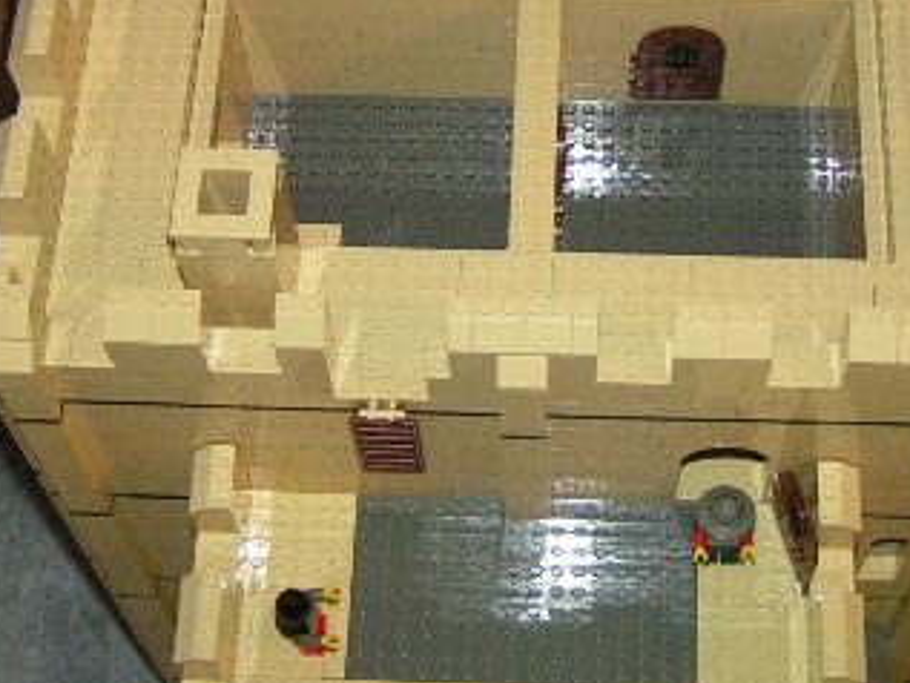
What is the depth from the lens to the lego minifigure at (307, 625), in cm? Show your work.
Edges: (310, 587), (310, 655)
Actual size across the view ≈ 2.4 cm
Size in pixels = 655 − 587 = 68 px
Focal length ≈ 2010 px
Distance = focal length × actual size / size in pixels = 2010 × 2.4 / 68 = 70.9 cm
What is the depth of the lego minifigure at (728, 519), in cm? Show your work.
Edges: (723, 484), (723, 563)
Actual size across the view ≈ 2.9 cm
Size in pixels = 563 − 484 = 79 px
Distance = focal length × actual size / size in pixels = 2010 × 2.9 / 79 = 73.8 cm
